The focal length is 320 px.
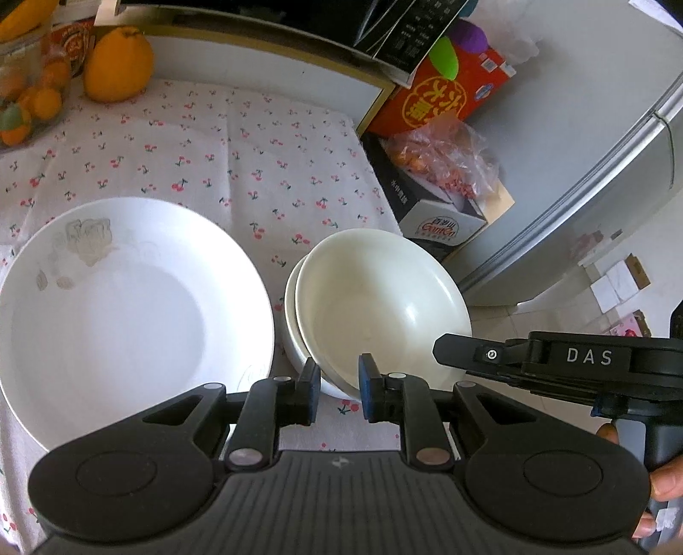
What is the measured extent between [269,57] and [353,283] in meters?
0.393

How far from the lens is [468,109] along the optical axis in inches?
25.30

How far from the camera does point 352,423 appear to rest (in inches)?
8.66

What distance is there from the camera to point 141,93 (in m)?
0.292

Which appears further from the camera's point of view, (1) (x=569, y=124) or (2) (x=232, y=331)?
(1) (x=569, y=124)

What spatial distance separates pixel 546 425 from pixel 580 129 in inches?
29.73

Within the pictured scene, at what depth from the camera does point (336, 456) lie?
6.1 cm

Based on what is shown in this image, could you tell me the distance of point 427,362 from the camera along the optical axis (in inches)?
7.68

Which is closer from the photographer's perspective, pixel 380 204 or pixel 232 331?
pixel 232 331

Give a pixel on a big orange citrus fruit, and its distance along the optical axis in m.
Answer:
(118,64), 0.216 m

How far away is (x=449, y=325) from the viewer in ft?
0.652

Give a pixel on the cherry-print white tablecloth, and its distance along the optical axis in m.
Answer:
(239, 171), 0.299 m

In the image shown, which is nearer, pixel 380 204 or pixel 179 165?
pixel 179 165

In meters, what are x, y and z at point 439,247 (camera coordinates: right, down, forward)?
(0.256, -0.110, 0.778)

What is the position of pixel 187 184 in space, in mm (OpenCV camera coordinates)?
(-141, -99, 260)

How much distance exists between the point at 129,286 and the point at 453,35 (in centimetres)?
57.7

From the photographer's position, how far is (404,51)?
370 mm

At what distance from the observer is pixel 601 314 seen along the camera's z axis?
70.10 inches

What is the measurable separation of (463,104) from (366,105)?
0.305 m
